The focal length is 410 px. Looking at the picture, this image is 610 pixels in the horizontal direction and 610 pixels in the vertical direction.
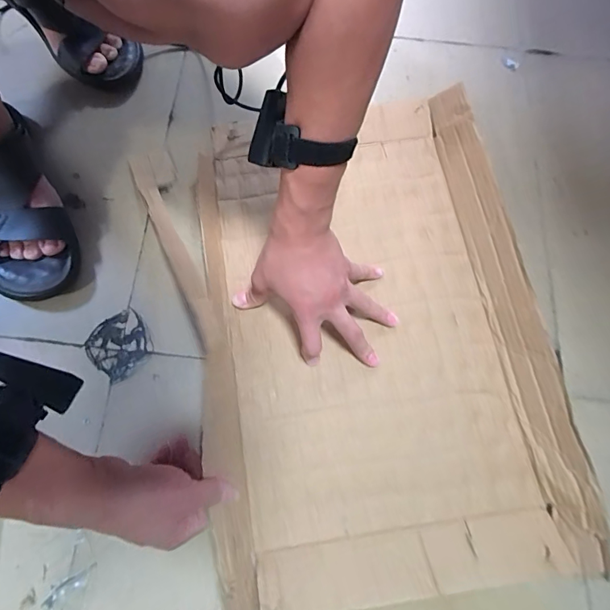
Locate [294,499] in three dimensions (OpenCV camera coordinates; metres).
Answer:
(-0.013, 0.195, 0.445)

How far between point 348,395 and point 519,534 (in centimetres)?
20.5

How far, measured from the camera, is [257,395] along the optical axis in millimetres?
463

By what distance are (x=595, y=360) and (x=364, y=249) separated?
29.2cm

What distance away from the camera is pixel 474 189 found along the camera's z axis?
0.53 meters

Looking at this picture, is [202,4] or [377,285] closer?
[202,4]

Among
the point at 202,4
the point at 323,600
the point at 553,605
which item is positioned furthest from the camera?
the point at 553,605

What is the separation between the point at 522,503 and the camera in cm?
46.8

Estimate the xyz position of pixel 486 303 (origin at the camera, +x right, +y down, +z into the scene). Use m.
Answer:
(0.216, -0.006, 0.519)

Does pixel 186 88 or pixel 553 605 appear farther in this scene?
pixel 186 88

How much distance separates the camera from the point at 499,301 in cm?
51.1

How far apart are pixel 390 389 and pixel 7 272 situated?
455 mm

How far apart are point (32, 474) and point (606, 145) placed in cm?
77.3

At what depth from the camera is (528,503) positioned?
0.47 m

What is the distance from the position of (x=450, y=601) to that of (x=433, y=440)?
5.70 inches

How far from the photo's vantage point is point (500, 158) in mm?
577

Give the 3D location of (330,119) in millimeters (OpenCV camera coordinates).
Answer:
(19, -144, 305)

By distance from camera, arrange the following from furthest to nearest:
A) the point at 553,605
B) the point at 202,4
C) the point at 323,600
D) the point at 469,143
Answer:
the point at 469,143, the point at 553,605, the point at 323,600, the point at 202,4

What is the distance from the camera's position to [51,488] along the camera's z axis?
0.939 ft

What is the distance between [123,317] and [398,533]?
369mm

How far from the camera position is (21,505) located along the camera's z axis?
276 mm

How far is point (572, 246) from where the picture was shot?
0.56 metres

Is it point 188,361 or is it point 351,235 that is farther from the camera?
point 351,235
